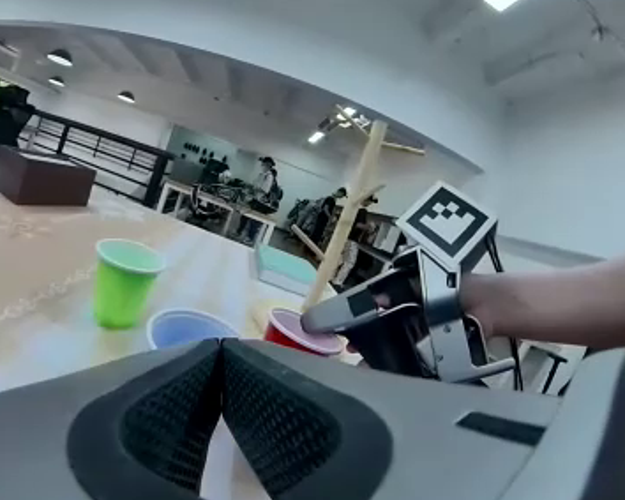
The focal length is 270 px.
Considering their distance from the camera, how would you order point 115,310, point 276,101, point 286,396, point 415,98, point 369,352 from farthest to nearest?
point 276,101, point 415,98, point 369,352, point 115,310, point 286,396

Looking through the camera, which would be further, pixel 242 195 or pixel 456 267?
pixel 242 195

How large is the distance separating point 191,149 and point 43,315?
546.4cm

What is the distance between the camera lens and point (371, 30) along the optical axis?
107.69 inches

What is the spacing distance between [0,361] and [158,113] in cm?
553.0

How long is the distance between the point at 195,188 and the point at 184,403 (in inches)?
102.73

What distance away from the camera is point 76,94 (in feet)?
11.238

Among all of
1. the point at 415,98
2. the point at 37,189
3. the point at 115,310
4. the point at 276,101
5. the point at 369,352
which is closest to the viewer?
the point at 115,310

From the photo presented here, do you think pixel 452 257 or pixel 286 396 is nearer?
pixel 286 396

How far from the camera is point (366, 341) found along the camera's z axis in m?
0.263

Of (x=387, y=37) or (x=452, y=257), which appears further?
(x=387, y=37)

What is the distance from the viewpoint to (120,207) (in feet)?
2.046

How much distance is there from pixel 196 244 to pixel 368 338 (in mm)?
517

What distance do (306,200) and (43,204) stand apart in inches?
214.31

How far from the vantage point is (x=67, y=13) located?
164.0cm

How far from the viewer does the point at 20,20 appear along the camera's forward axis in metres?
1.367

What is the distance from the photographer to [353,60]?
110.29 inches

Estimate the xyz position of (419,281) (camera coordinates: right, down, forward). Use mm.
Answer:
(89, 27, 234)

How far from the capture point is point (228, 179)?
283.1 cm

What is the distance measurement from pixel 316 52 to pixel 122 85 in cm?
398.3

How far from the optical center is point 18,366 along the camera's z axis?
11.3cm

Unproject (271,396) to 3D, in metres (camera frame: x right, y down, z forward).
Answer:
(-0.011, 0.046, 0.081)

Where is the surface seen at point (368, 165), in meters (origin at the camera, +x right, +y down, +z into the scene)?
(0.085, -0.121, 0.397)
